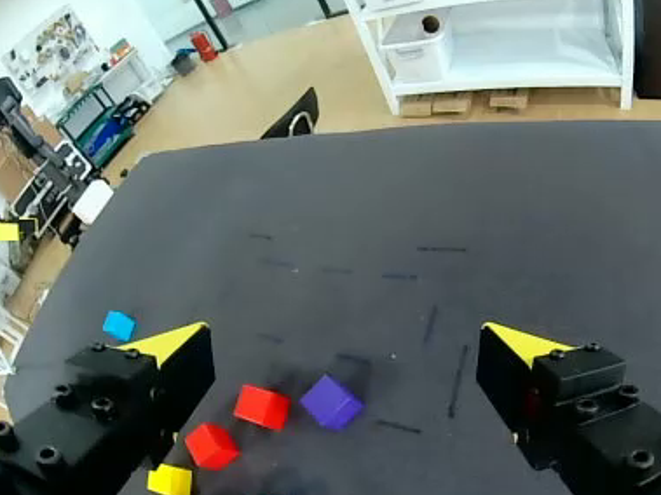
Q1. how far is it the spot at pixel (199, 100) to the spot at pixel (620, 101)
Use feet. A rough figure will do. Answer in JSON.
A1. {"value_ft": 11}

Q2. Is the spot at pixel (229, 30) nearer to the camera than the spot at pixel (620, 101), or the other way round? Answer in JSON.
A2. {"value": "spot at pixel (620, 101)"}

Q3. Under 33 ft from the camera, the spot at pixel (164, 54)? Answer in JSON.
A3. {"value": true}

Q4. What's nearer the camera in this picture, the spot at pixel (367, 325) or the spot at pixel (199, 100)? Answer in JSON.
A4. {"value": "spot at pixel (367, 325)"}

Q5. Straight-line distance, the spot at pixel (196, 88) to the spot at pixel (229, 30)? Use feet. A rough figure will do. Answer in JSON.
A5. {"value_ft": 3}

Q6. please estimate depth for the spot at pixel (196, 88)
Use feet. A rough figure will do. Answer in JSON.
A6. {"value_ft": 12}

